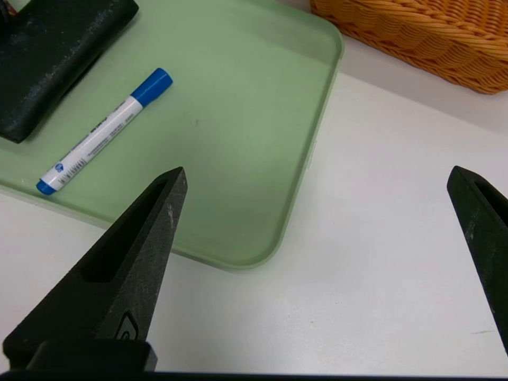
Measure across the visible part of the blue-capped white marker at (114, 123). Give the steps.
Actual span ~ 14.4 cm
Edge pixels: (41, 192), (168, 73)
Span in pixels = sqrt((168 - 41)**2 + (192 - 73)**2) = 174 px
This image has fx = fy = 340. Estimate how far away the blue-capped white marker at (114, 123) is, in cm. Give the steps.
Depth = focal length * actual span / span in pixels = 340 * 14.4 / 174 = 28.1 cm
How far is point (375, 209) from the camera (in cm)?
31.7
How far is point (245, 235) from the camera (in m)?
0.293
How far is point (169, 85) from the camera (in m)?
0.318
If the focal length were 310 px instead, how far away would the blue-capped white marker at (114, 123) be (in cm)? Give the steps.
Depth = focal length * actual span / span in pixels = 310 * 14.4 / 174 = 25.7 cm
